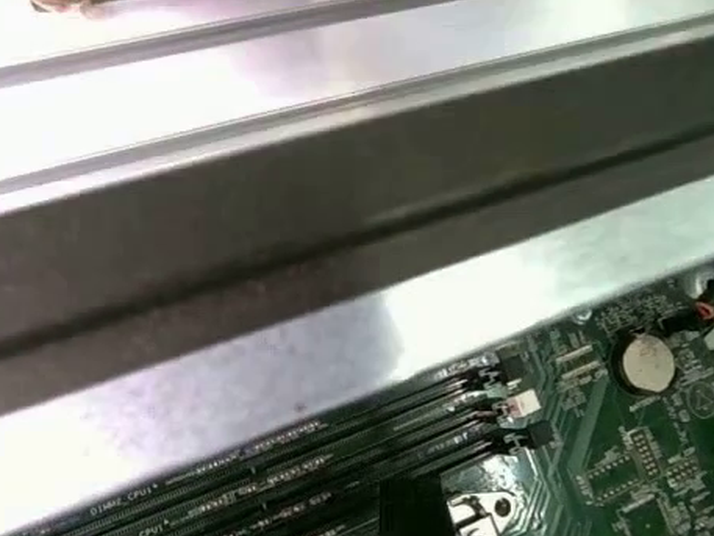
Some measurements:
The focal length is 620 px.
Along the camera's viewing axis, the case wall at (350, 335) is 42 mm out.
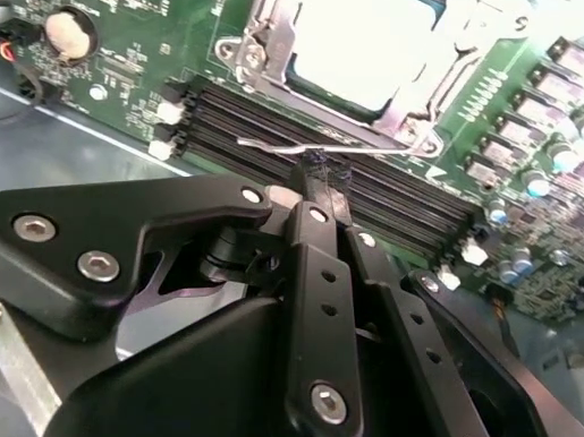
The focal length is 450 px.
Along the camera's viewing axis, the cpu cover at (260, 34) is 171 mm out.
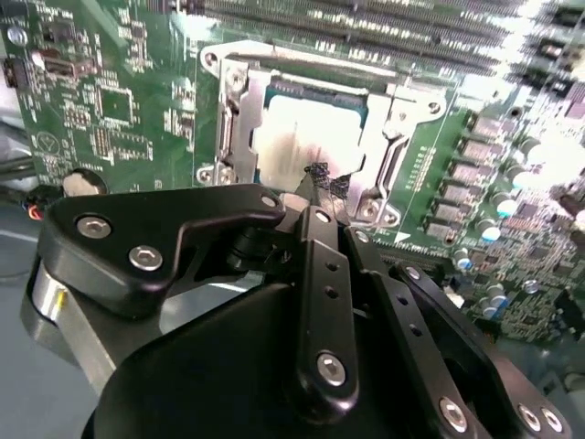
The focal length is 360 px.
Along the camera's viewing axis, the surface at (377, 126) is 149 mm out.
